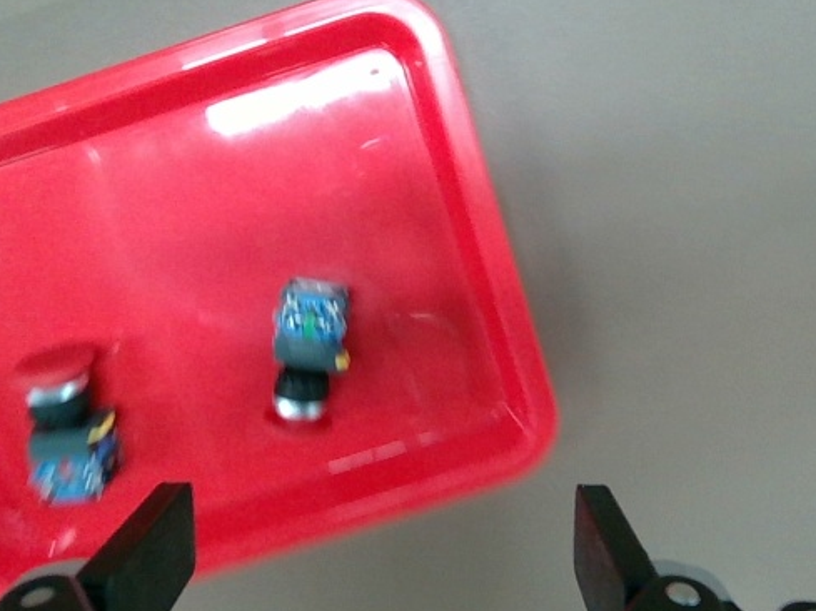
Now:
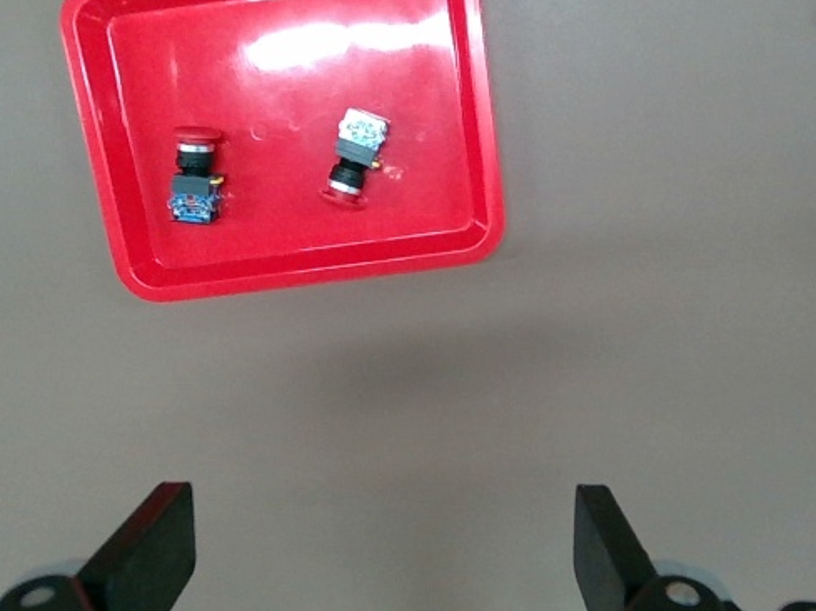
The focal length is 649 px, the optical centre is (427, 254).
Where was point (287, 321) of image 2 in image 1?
[257, 590]
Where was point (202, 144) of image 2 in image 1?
[67, 382]
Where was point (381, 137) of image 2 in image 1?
[342, 320]
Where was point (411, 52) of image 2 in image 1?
[365, 172]
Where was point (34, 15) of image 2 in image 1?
out of view
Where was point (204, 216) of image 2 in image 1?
[91, 485]
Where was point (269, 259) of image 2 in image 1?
[211, 513]
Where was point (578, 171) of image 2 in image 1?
[648, 298]
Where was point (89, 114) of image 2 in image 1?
out of view
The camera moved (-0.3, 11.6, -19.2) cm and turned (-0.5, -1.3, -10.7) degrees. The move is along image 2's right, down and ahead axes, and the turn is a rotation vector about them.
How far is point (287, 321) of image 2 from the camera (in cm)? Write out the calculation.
Same point in image 1: (257, 590)
Lens distortion: small
With the camera's turn undone = (257, 590) rotated by (0.5, 1.3, 10.7) degrees = (215, 545)
Disparity in y = 545 − 321 = 224 px
Pixels from centre = 545 − 254 = 291 px
Depth = (focal length × move down − pixels from centre × move ahead) ÷ disparity = (649 × 11.6 − 291 × (-19.2)) ÷ 224 = (7528.4 − (-5587.2)) ÷ 224 = 13115.6 ÷ 224 = 58.6 cm
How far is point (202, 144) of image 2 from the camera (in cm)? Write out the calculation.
Same point in image 1: (67, 382)
Lens distortion: small
With the camera's turn undone = (67, 382) rotated by (0.5, 1.3, 10.7) degrees = (70, 308)
Disparity in y = 308 − 144 = 164 px
Pixels from centre = 308 − 254 = 54 px
Depth = (focal length × move down − pixels from centre × move ahead) ÷ disparity = (649 × 11.6 − 54 × (-19.2)) ÷ 164 = (7528.4 − (-1036.8)) ÷ 164 = 8565.2 ÷ 164 = 52.2 cm
